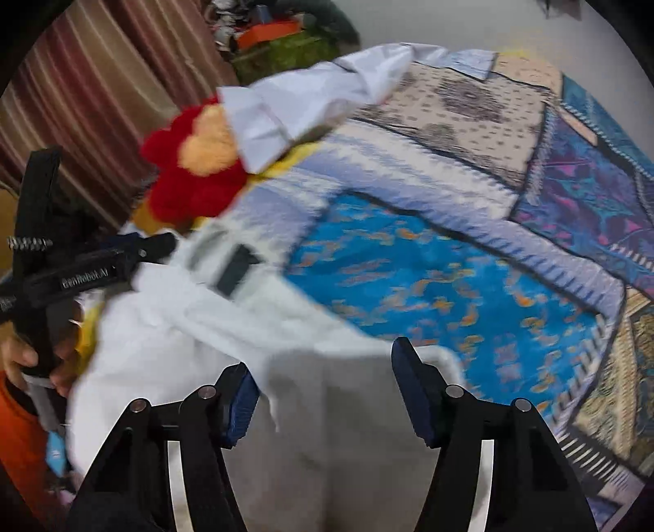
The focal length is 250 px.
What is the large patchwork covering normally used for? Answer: It is normally used to cover a bed and keep people warm.
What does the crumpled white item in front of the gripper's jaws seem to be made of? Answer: It seems to be made of soft fabric.
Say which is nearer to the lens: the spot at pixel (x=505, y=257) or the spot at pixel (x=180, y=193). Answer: the spot at pixel (x=505, y=257)
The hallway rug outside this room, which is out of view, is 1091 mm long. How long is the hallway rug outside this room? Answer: 1091 mm
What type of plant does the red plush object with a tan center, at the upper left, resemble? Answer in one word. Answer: Flower
